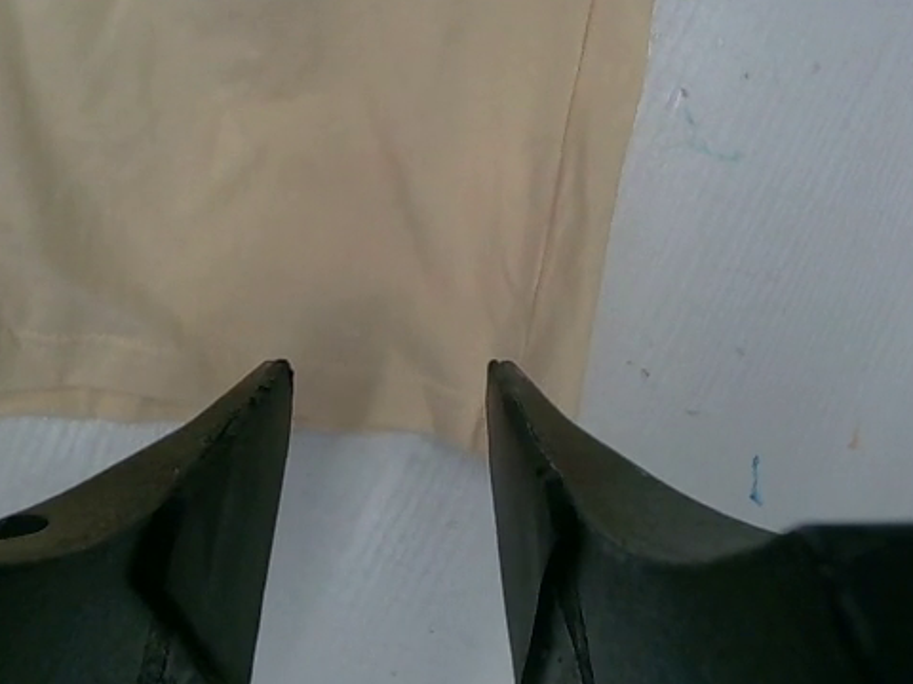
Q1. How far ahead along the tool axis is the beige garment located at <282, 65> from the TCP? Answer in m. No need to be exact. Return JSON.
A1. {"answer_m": 0.09}

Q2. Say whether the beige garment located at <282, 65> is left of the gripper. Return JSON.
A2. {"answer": true}

